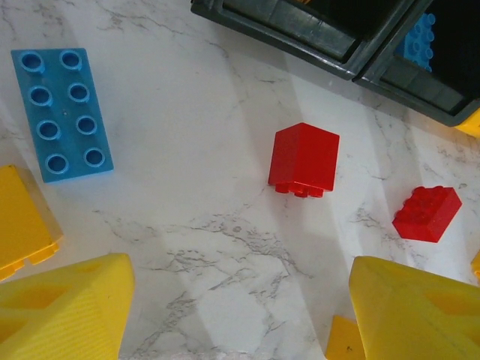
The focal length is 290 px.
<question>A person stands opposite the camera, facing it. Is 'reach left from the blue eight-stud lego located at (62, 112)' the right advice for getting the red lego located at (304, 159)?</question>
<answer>yes</answer>
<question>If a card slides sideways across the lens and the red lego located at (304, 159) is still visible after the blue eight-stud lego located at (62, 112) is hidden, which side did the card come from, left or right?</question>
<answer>left</answer>
